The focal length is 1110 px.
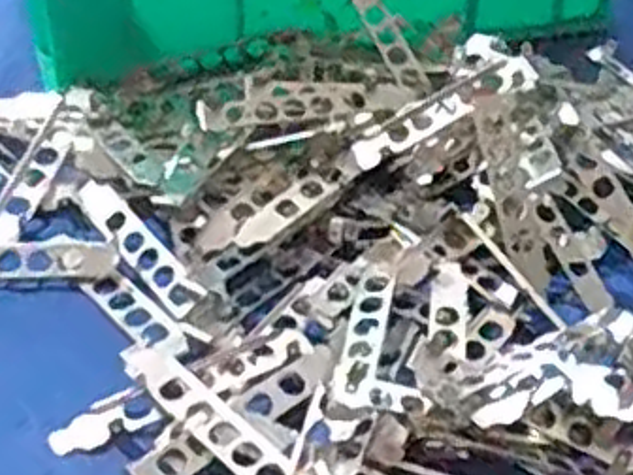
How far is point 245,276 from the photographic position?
58.3cm

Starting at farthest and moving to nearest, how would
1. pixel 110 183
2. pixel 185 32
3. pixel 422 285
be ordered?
1. pixel 185 32
2. pixel 110 183
3. pixel 422 285

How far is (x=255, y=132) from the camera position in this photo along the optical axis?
25.00 inches

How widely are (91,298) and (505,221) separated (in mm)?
219

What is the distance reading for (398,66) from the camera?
66.8cm

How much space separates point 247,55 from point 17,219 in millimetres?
180

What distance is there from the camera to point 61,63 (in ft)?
2.369

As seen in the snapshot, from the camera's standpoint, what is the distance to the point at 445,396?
514 mm

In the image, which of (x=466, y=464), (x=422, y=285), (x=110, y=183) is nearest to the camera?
(x=466, y=464)

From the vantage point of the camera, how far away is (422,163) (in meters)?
0.628

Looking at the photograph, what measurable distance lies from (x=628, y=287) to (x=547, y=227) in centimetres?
5.5

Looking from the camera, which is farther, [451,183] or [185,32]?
[185,32]

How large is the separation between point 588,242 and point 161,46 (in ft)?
0.980

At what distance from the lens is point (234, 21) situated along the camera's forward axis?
0.711 meters

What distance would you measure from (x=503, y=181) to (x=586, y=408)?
142 millimetres

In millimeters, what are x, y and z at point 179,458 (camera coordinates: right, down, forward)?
(-57, 94, 501)

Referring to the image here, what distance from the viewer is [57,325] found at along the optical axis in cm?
58.0

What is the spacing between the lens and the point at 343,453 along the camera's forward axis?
488 mm

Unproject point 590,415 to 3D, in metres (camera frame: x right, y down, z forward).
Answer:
(0.127, 0.083, 0.512)

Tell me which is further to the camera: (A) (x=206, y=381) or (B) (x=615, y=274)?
(B) (x=615, y=274)

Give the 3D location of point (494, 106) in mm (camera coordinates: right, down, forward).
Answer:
(99, -73, 611)

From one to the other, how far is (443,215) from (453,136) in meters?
0.050

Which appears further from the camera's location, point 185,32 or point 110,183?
point 185,32
